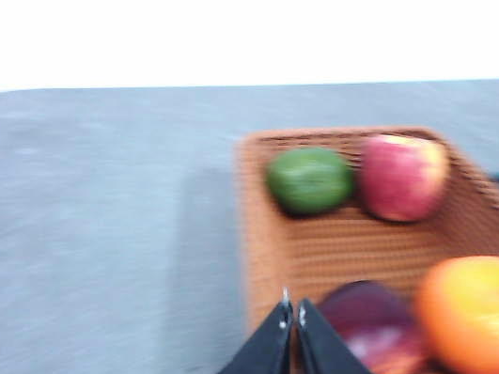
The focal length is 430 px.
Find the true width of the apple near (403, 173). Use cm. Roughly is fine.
7
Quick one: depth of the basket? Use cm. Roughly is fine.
34
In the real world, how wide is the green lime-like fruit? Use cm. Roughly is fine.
7
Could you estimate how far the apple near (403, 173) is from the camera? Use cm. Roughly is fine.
34
